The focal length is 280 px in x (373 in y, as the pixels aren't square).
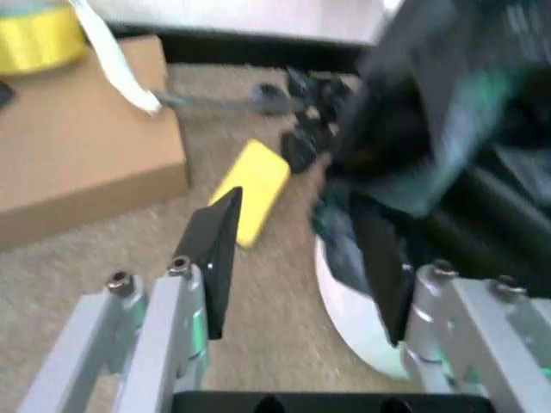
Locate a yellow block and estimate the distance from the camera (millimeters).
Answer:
(252, 190), 373 millimeters

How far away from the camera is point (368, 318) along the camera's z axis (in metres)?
0.290

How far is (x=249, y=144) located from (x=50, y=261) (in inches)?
10.44

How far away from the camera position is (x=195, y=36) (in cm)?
44.8

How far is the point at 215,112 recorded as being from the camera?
44.4 cm

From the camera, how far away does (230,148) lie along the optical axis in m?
0.423

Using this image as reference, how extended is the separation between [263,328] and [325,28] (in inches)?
14.69

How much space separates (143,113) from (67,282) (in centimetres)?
17.4

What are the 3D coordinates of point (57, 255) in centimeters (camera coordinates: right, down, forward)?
(-25.8, 4.0, 32.8)

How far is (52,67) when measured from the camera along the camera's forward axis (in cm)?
35.5

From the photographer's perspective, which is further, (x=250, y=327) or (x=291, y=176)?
(x=291, y=176)

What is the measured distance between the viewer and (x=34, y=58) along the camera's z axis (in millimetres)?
328

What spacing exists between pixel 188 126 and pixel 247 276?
0.656ft

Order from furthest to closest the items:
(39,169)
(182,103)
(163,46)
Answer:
(163,46)
(182,103)
(39,169)

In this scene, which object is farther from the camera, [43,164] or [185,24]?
[185,24]

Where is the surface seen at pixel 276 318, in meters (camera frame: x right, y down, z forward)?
(0.003, 0.100, 0.339)

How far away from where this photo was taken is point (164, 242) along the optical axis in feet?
1.160

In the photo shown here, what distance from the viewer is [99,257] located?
334 mm
